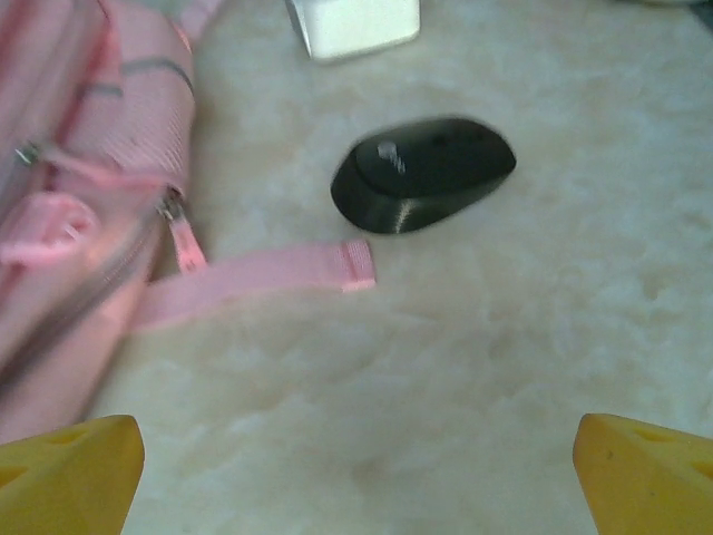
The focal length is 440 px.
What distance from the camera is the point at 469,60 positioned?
0.981 ft

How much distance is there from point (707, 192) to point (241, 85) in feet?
0.955

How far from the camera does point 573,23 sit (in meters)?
0.311

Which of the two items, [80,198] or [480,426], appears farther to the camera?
[80,198]

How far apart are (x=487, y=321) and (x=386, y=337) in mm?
45

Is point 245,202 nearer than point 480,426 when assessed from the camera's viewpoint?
No

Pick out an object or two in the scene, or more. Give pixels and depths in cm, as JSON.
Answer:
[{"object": "black mouse", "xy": [430, 174], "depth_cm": 20.8}, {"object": "backpack", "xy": [66, 167], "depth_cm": 21.0}, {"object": "white box", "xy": [358, 26], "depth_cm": 29.9}, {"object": "strap", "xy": [257, 279], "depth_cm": 21.8}]

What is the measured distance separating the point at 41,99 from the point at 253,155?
11.3 cm

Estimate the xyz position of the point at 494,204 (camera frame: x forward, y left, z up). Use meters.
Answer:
(0.229, -0.072, 0.035)

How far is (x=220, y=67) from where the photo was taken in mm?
327

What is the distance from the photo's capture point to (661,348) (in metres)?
0.179

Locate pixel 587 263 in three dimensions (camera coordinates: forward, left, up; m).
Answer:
(0.204, -0.108, 0.004)

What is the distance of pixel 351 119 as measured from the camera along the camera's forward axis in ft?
0.911

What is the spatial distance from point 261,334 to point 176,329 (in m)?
0.042

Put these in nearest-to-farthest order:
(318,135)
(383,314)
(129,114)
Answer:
(383,314)
(129,114)
(318,135)

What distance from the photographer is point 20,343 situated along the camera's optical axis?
17.3cm

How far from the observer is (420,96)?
28.4 centimetres

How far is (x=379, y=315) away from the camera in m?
0.201
